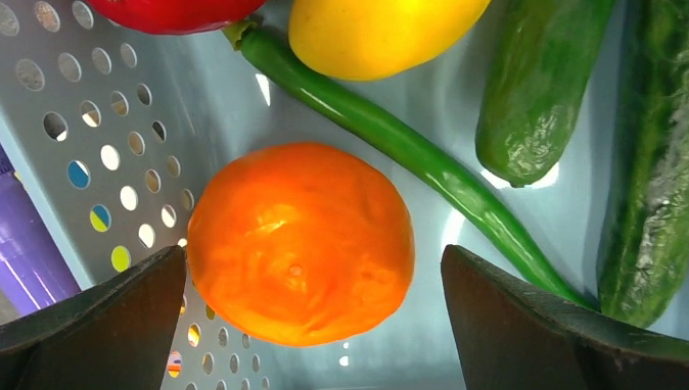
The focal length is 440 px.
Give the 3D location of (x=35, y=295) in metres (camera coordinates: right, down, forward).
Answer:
(-0.141, 0.046, 0.191)

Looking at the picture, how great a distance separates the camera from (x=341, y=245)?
0.143 meters

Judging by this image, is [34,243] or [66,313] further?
[34,243]

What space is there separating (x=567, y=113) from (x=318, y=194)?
0.083 metres

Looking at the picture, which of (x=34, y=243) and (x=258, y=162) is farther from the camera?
(x=34, y=243)

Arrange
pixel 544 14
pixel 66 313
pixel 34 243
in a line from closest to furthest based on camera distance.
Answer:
pixel 66 313 → pixel 544 14 → pixel 34 243

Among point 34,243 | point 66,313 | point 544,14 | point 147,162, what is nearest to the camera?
point 66,313

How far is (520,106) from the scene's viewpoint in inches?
5.62

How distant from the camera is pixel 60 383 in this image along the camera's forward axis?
0.073 meters

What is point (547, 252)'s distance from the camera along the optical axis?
0.648ft

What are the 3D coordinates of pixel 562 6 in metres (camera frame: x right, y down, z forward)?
(0.065, -0.056, 0.135)

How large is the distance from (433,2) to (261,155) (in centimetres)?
7.3

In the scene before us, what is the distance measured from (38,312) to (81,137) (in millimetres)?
61

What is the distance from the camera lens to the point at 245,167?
14.8 cm

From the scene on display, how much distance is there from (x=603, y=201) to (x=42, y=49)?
20.8 centimetres

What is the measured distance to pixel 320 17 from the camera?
13.1 centimetres

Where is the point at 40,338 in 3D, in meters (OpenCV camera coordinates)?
(-0.053, 0.025, 0.073)

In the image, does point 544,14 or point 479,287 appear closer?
point 479,287

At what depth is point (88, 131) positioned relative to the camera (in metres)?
0.132

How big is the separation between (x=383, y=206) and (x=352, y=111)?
3.9cm

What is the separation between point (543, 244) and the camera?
196 mm

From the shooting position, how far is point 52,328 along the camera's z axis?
0.256 ft

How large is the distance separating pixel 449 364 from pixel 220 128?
0.159 m
